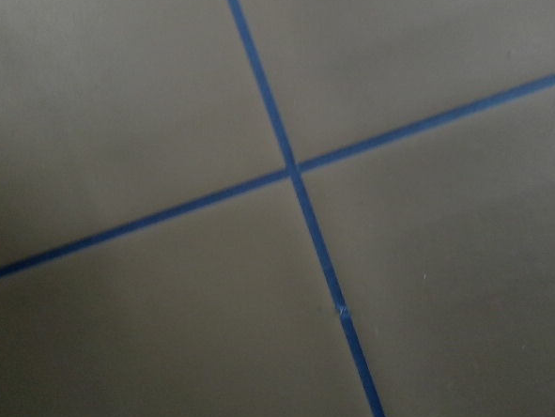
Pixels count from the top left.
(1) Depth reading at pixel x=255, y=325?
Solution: It's about 402mm away.
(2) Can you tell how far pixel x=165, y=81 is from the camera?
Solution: 411mm.
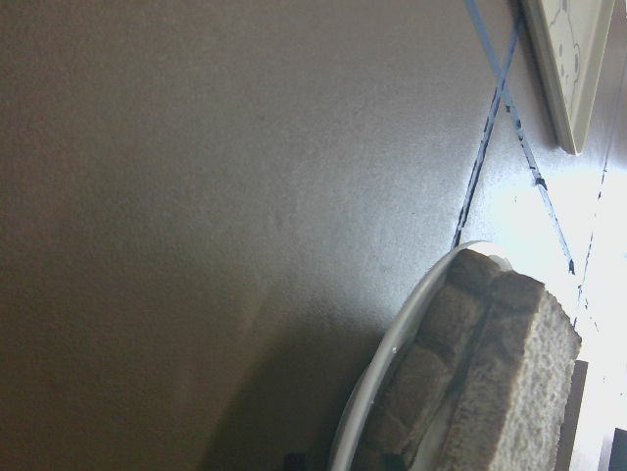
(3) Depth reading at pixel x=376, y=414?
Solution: It's about 161mm away.
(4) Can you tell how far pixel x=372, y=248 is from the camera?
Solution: 194mm.
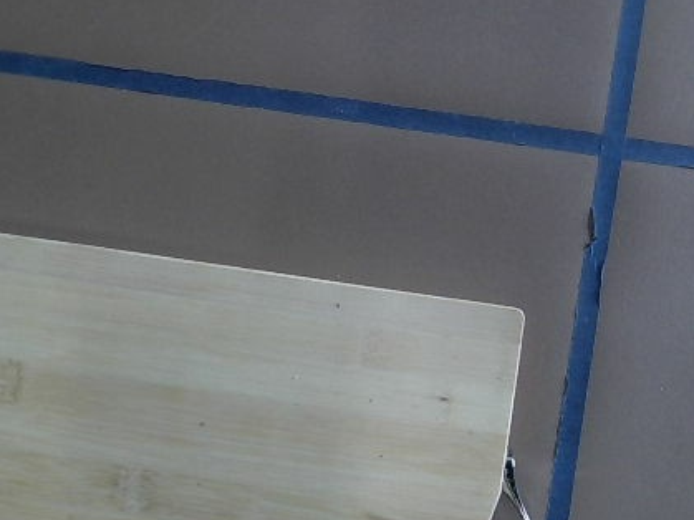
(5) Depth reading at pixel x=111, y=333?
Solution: It's about 345mm away.
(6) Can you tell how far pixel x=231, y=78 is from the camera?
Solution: 363mm.
